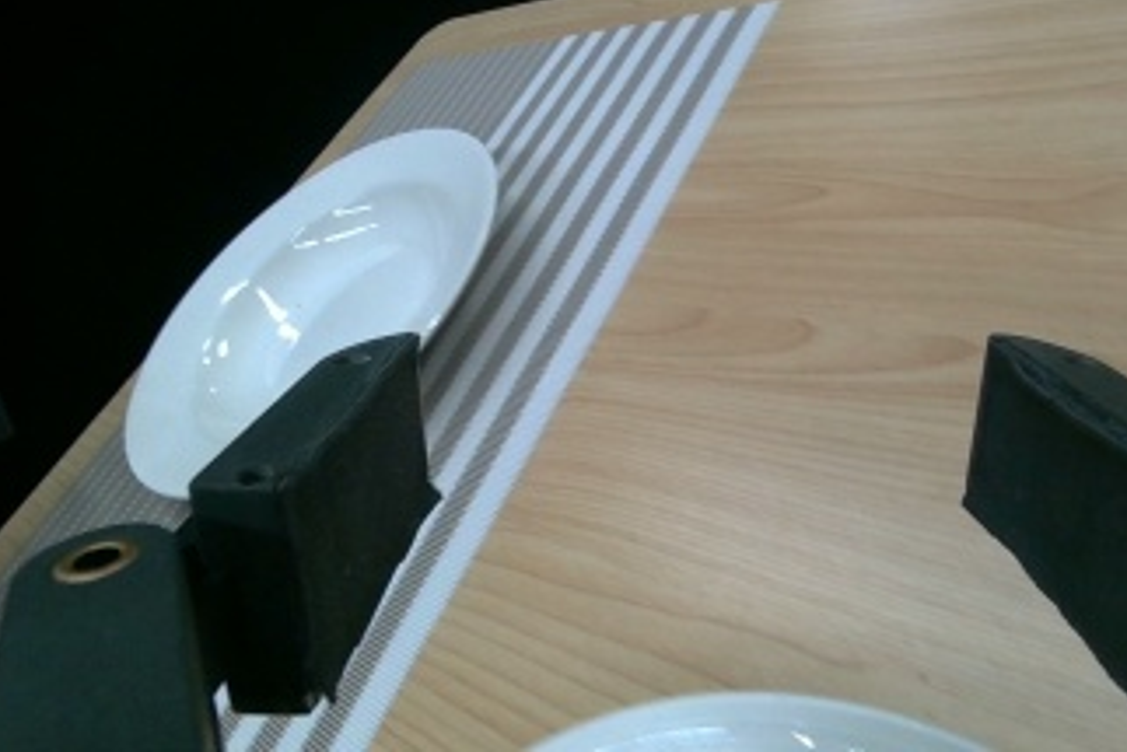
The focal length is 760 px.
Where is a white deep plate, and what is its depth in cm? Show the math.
Location: (316, 295)
Edge pixels: (126, 418), (495, 172)
Span in pixels = √((495 − 126)² + (418 − 172)²) = 443 px
Physical span ≈ 21.3 cm
Distance from the camera = focal length × physical span ÷ span in pixels = 760 × 21.3 ÷ 443 = 36.5 cm
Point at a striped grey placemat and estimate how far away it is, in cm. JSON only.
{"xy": [596, 211], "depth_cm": 34.0}
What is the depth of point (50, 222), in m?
0.976
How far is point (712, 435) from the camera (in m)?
0.240
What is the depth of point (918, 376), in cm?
21.8
